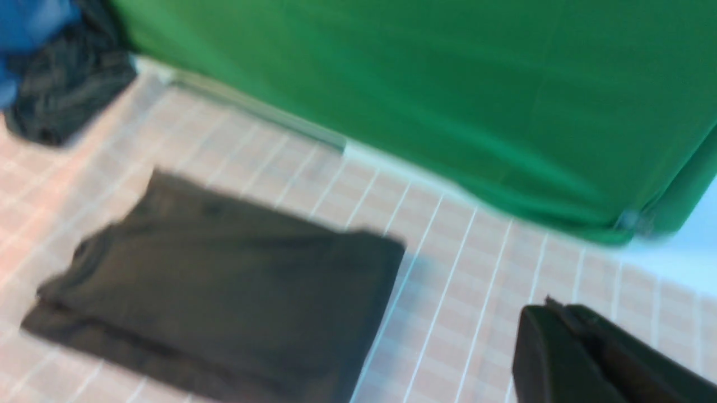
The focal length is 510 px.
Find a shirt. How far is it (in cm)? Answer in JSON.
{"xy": [224, 290], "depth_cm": 57.8}
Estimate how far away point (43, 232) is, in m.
0.642
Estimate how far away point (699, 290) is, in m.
0.660
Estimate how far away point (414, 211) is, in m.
0.718
